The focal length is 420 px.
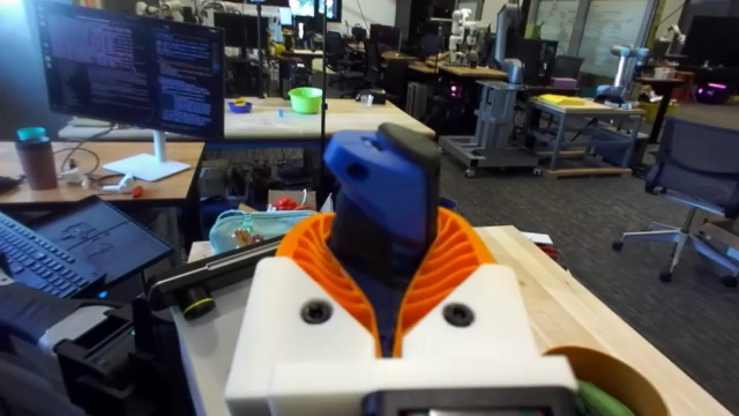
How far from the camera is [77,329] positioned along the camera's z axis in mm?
387

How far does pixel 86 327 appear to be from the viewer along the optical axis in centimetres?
38.9

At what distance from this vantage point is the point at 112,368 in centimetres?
35.4

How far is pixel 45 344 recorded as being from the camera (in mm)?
374

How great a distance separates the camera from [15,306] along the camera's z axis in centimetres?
40.7

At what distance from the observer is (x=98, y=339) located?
15.52 inches

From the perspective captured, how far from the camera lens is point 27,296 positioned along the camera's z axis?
0.421m

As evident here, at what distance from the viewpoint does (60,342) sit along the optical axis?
371mm

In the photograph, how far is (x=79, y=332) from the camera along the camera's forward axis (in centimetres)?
38.5
